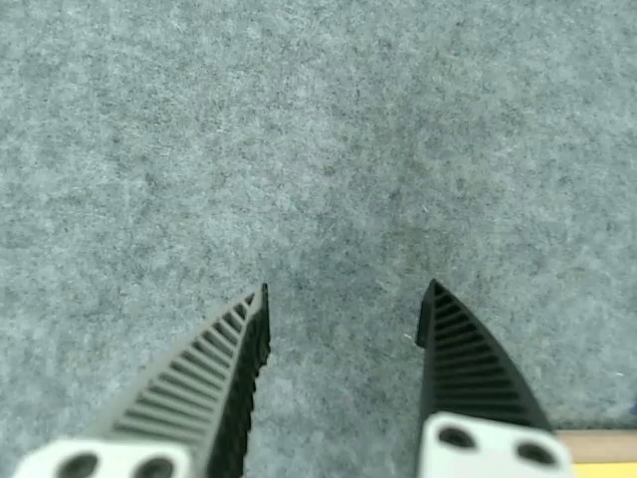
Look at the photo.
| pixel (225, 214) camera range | 155 millimetres |
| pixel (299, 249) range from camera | 158 millimetres |
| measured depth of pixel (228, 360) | 98 millimetres |
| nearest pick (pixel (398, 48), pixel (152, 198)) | Pixel (152, 198) |
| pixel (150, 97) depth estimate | 156 millimetres |
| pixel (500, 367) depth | 89 millimetres |
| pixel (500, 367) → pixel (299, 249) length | 83 millimetres |
